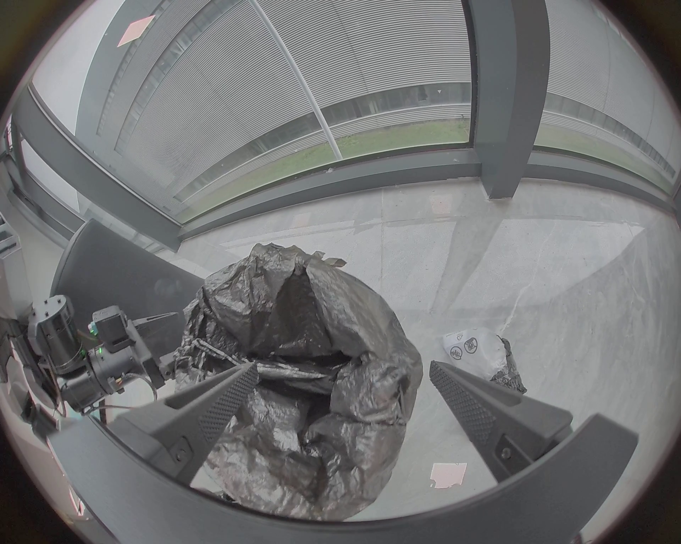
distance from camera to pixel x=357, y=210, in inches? roughly 18.3 in
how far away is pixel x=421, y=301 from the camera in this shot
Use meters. roughly 0.326 m
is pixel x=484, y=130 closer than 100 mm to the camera no
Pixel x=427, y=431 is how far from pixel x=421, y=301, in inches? roughly 9.2 in
